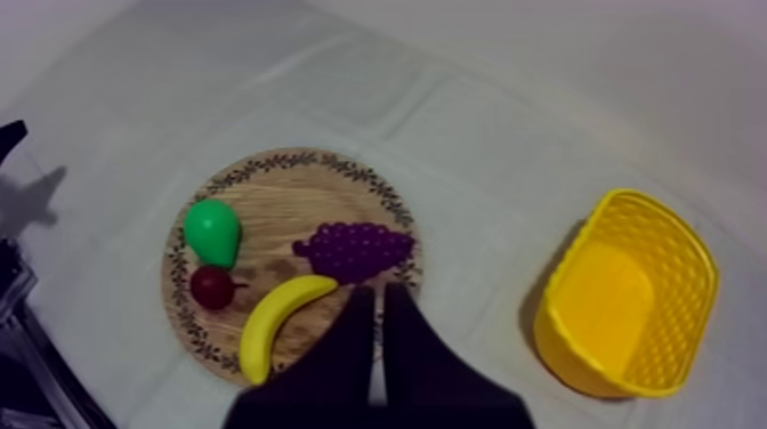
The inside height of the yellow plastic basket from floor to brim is 0.11 metres.
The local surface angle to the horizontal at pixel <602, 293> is 1°.
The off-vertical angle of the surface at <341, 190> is 79°.
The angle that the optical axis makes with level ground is 61°.
